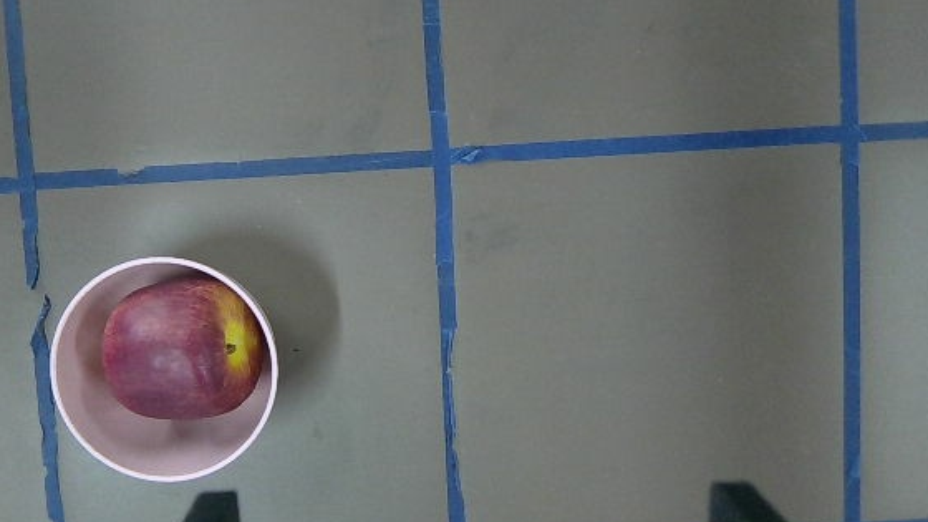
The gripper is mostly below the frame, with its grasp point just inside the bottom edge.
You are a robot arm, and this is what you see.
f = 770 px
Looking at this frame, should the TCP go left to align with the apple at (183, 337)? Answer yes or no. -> Yes
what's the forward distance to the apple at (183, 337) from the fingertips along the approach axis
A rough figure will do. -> That'd be 22 cm.
